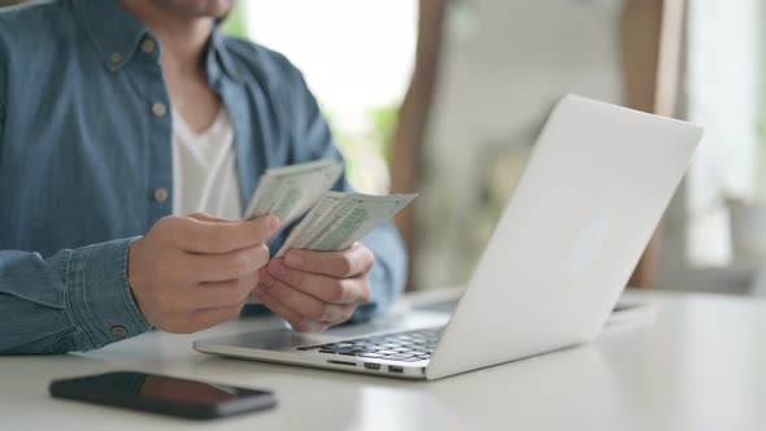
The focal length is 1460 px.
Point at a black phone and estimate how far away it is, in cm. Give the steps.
Position in the image: (164, 395)
Opposite edges: (49, 387), (275, 403)
Apparent size = sqrt((275 - 49)^2 + (403 - 387)^2) = 227 px
Real size: about 14.3 cm
Distance from the camera = focal length * real size / apparent size = 1460 * 14.3 / 227 = 92.0 cm
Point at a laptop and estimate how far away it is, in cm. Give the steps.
Position in the image: (525, 255)
Opposite edges: (205, 352), (700, 138)
Apparent size = sqrt((700 - 205)^2 + (352 - 138)^2) = 539 px
Real size: about 39.2 cm
Distance from the camera = focal length * real size / apparent size = 1460 * 39.2 / 539 = 106.2 cm
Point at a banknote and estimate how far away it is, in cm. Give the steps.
Position in the image: (343, 220)
Opposite edges: (277, 253), (416, 195)
Apparent size = sqrt((416 - 277)^2 + (253 - 195)^2) = 151 px
Real size: about 11.4 cm
Distance from the camera = focal length * real size / apparent size = 1460 * 11.4 / 151 = 110.2 cm
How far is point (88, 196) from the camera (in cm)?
140.7
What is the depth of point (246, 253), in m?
1.03
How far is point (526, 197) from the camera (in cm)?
97.3
